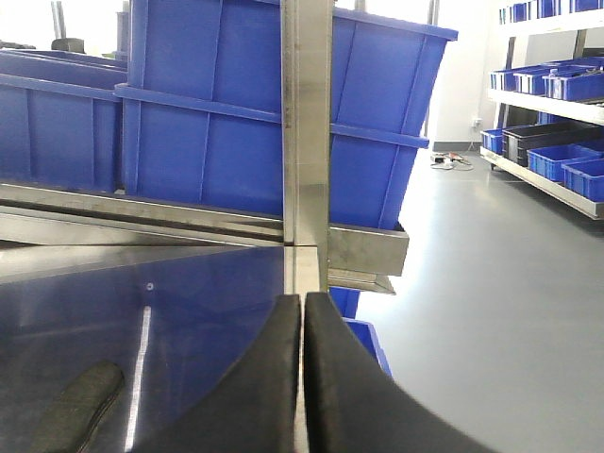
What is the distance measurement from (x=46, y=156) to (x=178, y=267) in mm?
338

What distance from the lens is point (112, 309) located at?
485 millimetres

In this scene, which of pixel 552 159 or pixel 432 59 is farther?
pixel 552 159

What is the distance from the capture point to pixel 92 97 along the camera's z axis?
709 millimetres

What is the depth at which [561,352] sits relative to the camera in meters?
1.630

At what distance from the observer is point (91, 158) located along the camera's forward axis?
747 millimetres

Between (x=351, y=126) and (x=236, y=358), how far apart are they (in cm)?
39.1

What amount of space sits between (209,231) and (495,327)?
1.453 meters

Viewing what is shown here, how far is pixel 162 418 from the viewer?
0.342 metres

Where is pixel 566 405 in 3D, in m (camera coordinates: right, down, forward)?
(0.773, 0.570, 1.391)

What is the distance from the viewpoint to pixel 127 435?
327 mm

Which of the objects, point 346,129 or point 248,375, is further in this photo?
point 346,129

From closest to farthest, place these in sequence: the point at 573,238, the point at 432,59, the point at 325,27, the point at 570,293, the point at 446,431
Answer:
the point at 446,431, the point at 325,27, the point at 432,59, the point at 570,293, the point at 573,238

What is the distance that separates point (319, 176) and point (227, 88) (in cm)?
19.2

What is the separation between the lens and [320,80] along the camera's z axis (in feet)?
1.901

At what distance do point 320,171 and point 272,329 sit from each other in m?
0.520

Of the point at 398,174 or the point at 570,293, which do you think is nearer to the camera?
the point at 398,174

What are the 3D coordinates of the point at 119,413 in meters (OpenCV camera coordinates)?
(-0.134, 0.148, 0.346)

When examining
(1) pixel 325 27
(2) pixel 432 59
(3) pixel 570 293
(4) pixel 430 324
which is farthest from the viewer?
(3) pixel 570 293

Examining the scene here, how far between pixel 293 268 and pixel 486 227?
7.927 ft

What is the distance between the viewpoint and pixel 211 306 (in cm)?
49.2

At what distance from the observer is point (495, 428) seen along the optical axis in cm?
130.7

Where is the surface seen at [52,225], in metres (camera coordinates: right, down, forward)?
(-0.340, 0.019, 0.643)
